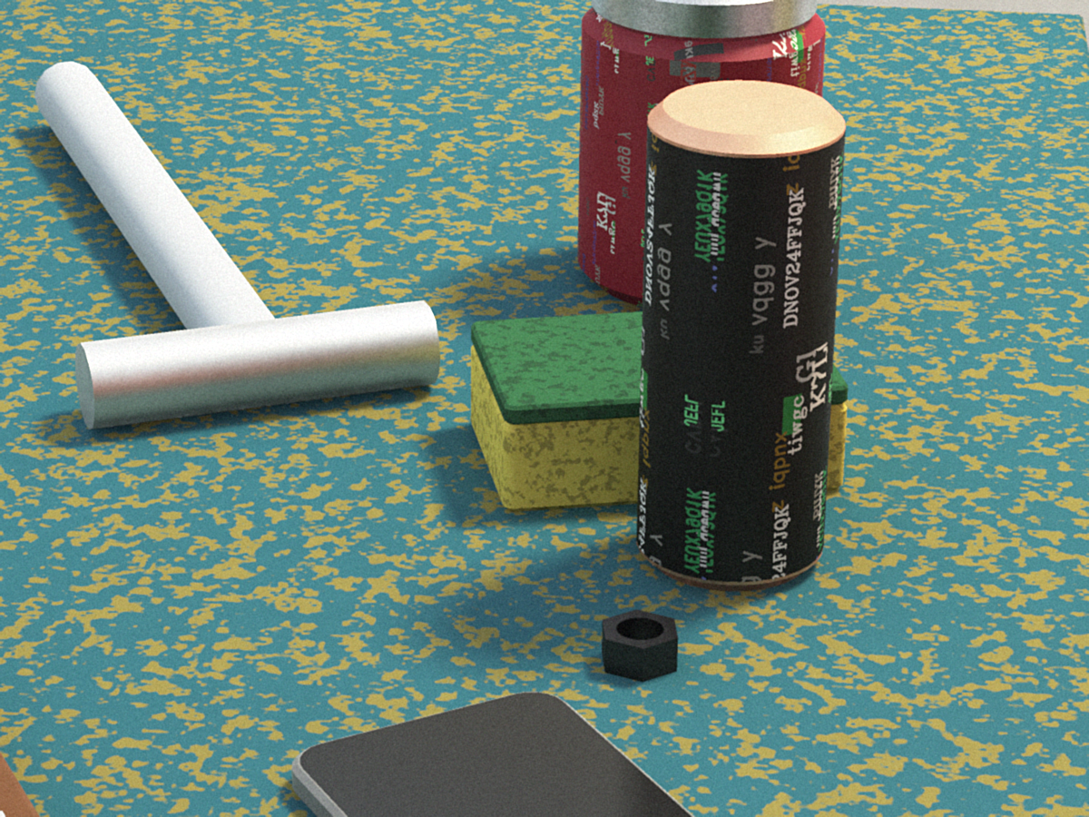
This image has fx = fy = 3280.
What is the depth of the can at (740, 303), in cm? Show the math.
Actual size ~ 14.0 cm
Edge pixels: (732, 590), (747, 81)
Apparent size = sqrt((747 - 732)**2 + (590 - 81)**2) = 509 px
Depth = focal length * actual size / apparent size = 3280 * 14.0 / 509 = 90.2 cm
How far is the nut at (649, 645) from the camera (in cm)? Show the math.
Actual size ~ 2.0 cm
Edge pixels: (602, 645), (677, 645)
Apparent size = 677 - 602 = 75 px
Depth = focal length * actual size / apparent size = 3280 * 2.0 / 75 = 87.5 cm
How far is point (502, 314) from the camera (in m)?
1.094
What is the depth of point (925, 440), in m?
1.005
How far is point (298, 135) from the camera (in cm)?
125.6
